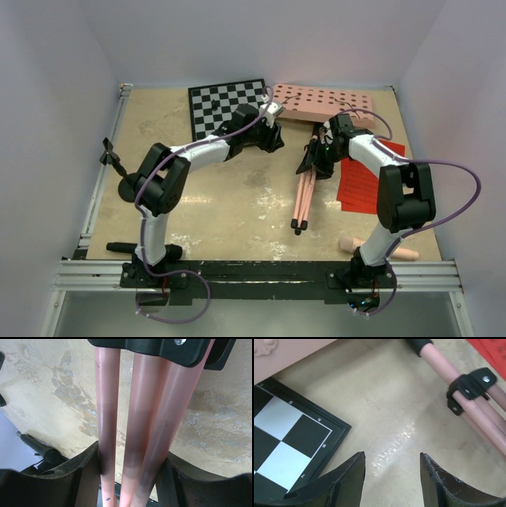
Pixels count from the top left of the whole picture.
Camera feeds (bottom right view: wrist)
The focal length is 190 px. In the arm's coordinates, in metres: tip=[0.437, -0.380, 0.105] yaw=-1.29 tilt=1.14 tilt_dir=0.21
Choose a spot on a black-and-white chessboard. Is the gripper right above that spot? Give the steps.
Black-and-white chessboard: at (264, 441)
Going straight down, the gripper lands at: (383, 465)
Gap right in the image ≈ -0.122 m
Gap up in the image ≈ 0.018 m
Image right, in the arm's axes = (cos(yaw), sin(yaw)) = (cos(-1.29), sin(-1.29)) = (0.277, -0.961)
Image up, in the arm's axes = (-sin(yaw), cos(yaw)) = (0.961, 0.277)
Move = gap right × image right + gap up × image up = -0.122 × (0.277, -0.961) + 0.018 × (0.961, 0.277) = (-0.016, 0.122) m
Target = tip + move = (0.437, -0.380) + (-0.016, 0.122) = (0.421, -0.258) m
Length of the move = √((-0.016)² + 0.122²) = 0.123 m
Lined up (within 0.02 m)? 0.123 ≥ 0.02, so no
